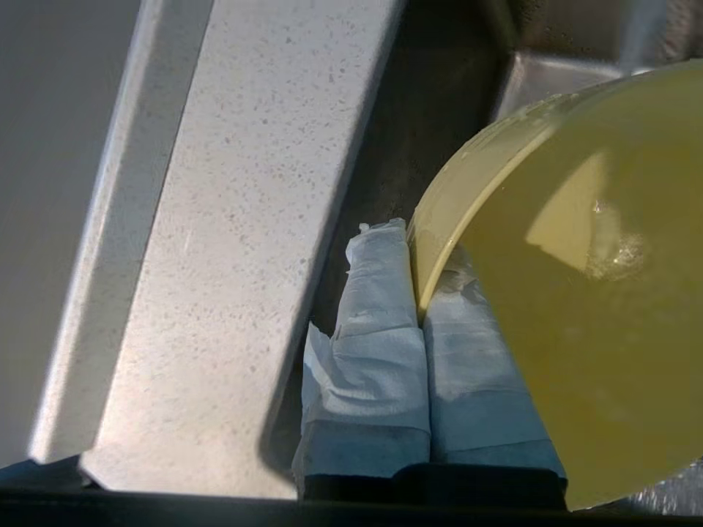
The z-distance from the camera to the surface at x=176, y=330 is 36.4 cm.
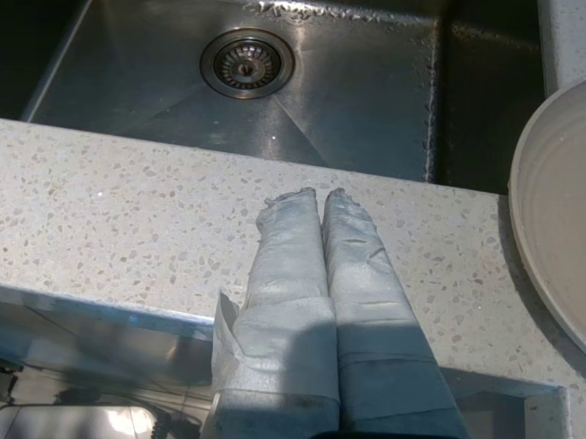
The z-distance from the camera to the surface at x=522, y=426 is 24.5 cm.
